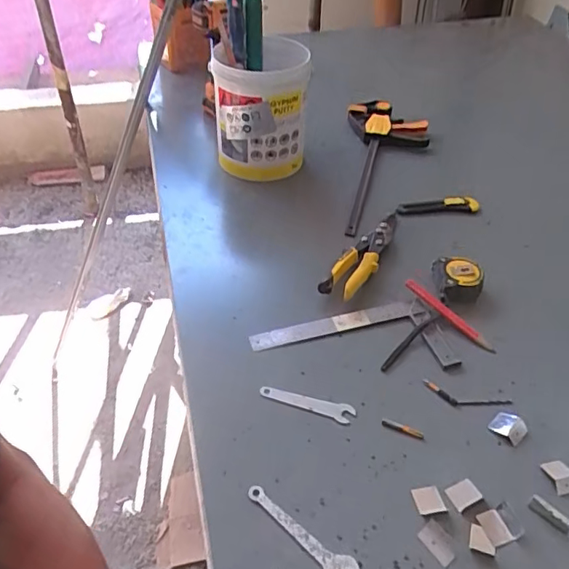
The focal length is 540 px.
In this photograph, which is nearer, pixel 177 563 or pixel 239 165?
pixel 239 165

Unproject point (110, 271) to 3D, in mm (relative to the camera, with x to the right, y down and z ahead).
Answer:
(-749, -55, 2325)

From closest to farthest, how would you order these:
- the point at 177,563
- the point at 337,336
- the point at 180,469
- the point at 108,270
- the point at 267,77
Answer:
the point at 337,336
the point at 267,77
the point at 177,563
the point at 180,469
the point at 108,270

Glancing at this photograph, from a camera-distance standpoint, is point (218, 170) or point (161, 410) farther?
point (161, 410)

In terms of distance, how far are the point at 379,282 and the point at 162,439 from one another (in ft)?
3.420

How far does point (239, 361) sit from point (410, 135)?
73.5cm

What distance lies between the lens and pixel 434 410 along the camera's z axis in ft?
2.115

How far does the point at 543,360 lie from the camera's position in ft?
2.271

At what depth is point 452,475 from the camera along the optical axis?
1.907 ft

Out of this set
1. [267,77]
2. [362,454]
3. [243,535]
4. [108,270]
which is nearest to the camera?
[243,535]

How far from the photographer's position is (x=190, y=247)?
895mm

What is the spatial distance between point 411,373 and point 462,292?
0.165m

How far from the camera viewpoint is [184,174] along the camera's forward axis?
4.732ft

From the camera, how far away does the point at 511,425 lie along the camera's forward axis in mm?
628

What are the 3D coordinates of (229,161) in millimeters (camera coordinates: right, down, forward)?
(-110, -247, 1078)

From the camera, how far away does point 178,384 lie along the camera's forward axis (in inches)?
69.29

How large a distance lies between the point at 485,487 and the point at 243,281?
0.434m

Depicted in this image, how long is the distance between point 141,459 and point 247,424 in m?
1.098

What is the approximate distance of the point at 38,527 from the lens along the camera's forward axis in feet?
1.069

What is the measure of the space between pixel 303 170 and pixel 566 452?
2.312 feet

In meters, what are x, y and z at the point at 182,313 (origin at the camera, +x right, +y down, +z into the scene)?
(-0.151, 0.042, 0.796)

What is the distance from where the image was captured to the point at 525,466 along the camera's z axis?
0.592 meters

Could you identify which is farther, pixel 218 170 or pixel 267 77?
pixel 218 170
